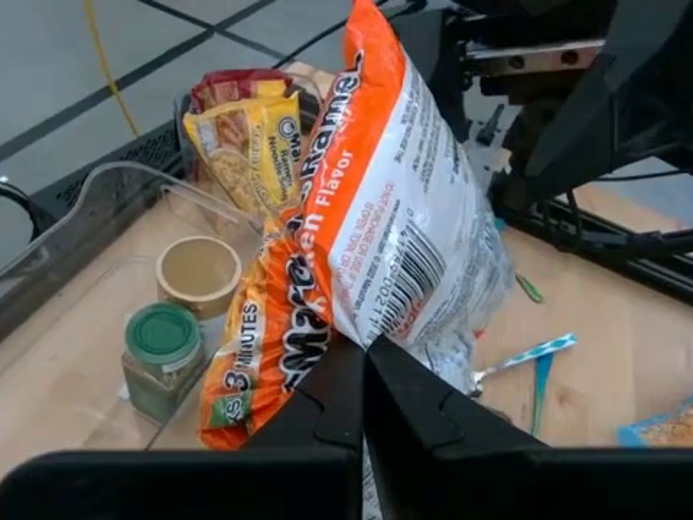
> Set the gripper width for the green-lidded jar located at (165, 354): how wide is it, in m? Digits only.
0.051
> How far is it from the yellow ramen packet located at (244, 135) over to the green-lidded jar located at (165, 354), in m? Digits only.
0.250
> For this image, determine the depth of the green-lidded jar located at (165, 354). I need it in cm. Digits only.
28.1
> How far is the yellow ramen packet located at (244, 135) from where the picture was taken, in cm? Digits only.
45.3
